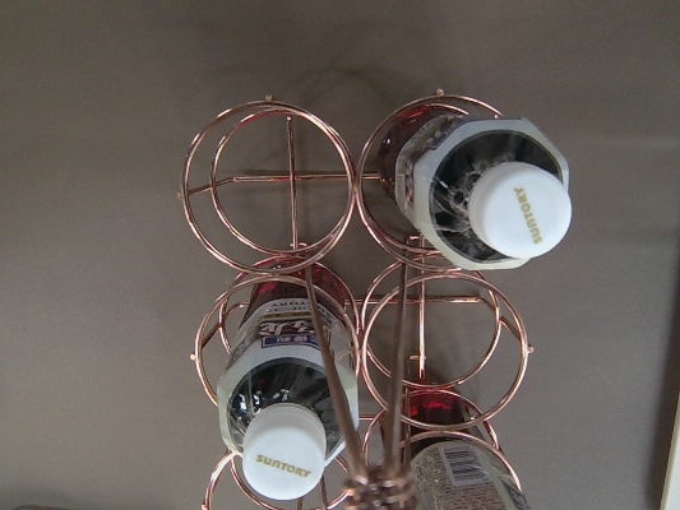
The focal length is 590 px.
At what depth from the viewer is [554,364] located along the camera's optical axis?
1.375 ft

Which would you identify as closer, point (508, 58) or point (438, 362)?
point (508, 58)

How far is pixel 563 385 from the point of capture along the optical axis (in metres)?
0.422

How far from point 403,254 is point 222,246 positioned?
0.423 ft

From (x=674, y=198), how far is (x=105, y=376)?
425 millimetres

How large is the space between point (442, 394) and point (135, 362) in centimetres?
22.9

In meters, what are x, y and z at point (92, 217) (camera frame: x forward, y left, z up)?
(0.430, 0.178, 0.027)

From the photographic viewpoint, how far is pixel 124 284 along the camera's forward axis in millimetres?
438

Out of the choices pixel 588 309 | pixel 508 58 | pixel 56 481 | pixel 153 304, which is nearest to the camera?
pixel 508 58

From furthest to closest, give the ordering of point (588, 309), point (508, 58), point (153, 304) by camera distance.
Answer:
1. point (153, 304)
2. point (588, 309)
3. point (508, 58)

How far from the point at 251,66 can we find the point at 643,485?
409mm

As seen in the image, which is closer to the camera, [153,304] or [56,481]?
[153,304]

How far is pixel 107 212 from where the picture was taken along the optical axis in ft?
1.406

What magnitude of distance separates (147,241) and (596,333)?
12.79 inches

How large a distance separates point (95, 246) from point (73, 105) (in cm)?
10.0

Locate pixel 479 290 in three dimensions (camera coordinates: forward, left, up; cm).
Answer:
(41.5, -9.7, -2.5)

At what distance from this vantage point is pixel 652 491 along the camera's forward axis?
0.431 m

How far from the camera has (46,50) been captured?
0.410 meters

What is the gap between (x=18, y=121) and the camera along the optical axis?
42.2 cm

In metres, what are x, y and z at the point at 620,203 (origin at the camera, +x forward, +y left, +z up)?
(0.394, -0.187, 0.034)

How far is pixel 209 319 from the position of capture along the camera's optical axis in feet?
1.408

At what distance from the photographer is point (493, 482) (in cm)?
29.4
